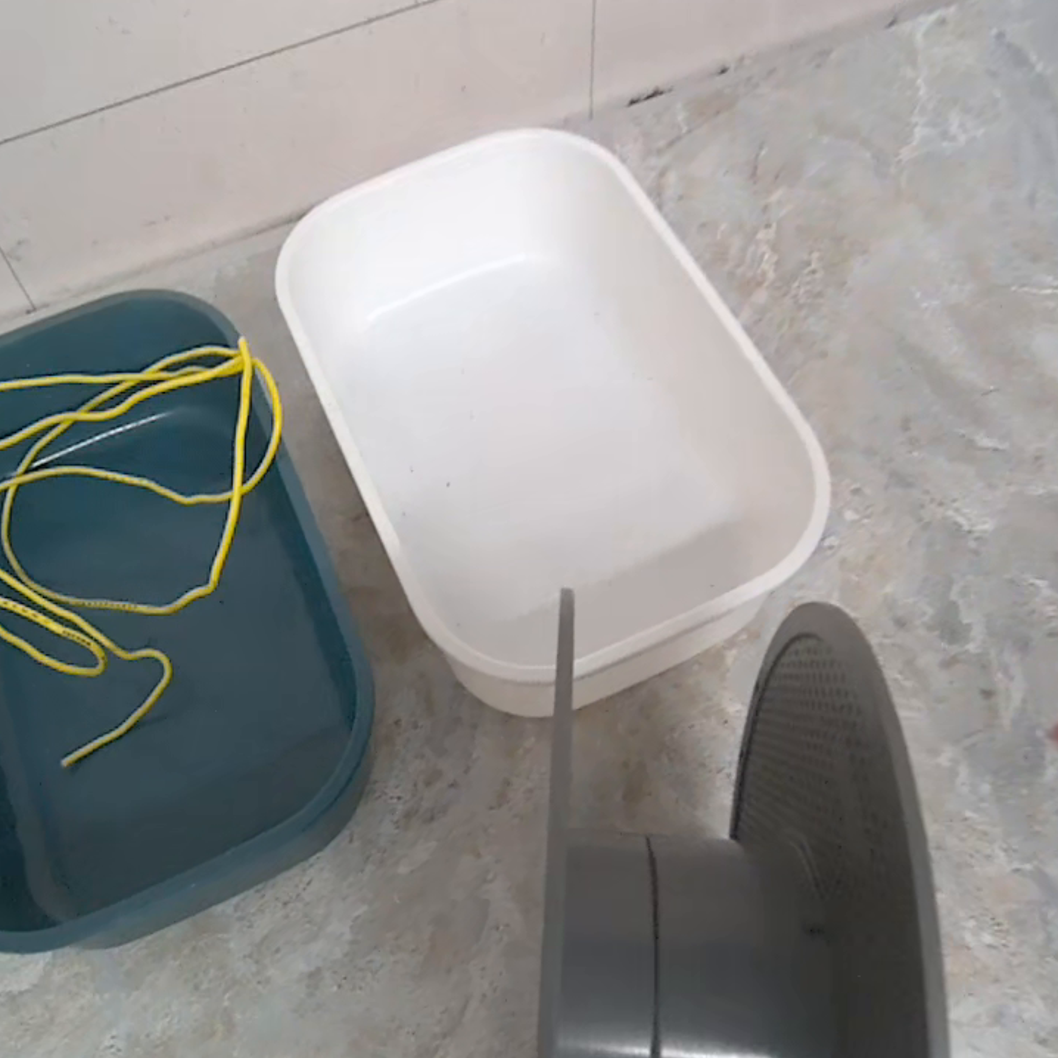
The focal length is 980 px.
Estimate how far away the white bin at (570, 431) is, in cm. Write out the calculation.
True size ≈ 17.4 cm
Edge pixels: (362, 494), (737, 326)
Size in the image = √((737 − 362)² + (494 − 326)²) = 411 px
Depth = focal length × true size / size in the image = 980 × 17.4 / 411 = 41.5 cm
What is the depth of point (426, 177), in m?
0.448
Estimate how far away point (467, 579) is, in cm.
42.5
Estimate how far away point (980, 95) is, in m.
0.536
